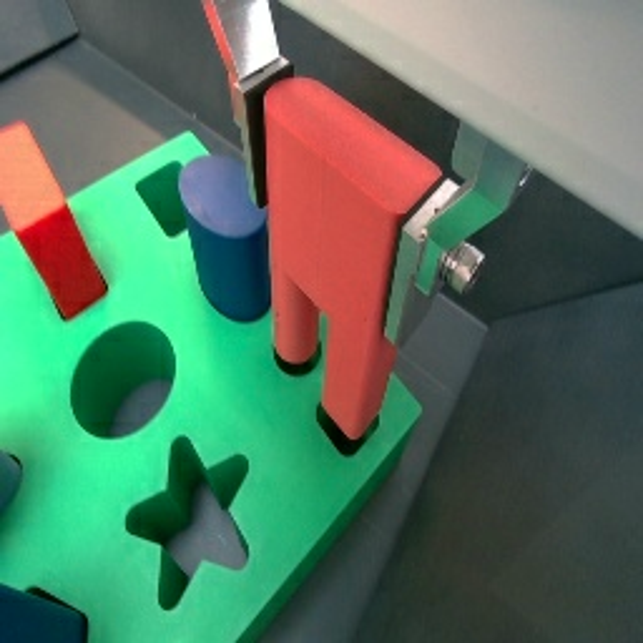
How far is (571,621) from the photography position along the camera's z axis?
0.140 meters

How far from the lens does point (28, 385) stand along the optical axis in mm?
199

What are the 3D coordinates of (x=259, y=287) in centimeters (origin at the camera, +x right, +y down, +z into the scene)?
(-2.9, -1.4, 21.0)

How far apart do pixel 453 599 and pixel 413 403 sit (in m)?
0.069

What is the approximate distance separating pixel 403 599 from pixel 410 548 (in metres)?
0.021

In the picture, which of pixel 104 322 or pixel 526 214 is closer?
pixel 104 322

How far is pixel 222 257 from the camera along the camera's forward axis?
192 mm

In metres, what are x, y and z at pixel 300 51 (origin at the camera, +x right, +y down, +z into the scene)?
(-0.010, -0.150, 0.288)

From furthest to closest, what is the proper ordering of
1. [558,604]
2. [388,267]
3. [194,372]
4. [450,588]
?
[194,372] > [450,588] > [558,604] > [388,267]

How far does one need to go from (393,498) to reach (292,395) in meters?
0.081

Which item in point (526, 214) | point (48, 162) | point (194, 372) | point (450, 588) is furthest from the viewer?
point (48, 162)

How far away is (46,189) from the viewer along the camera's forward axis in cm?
18.9

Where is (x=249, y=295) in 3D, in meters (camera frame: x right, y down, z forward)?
(-0.034, -0.011, 0.209)

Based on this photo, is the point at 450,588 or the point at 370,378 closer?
the point at 370,378

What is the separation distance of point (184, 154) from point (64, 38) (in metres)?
0.275

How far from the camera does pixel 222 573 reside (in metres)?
0.165

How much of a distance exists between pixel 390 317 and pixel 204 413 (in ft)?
0.371

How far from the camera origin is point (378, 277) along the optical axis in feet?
0.390

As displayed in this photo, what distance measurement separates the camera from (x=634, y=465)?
159 millimetres

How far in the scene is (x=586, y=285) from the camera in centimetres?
24.1

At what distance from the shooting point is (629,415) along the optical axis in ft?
0.570

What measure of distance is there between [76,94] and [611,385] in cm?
48.1

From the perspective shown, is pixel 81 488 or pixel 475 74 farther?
pixel 81 488
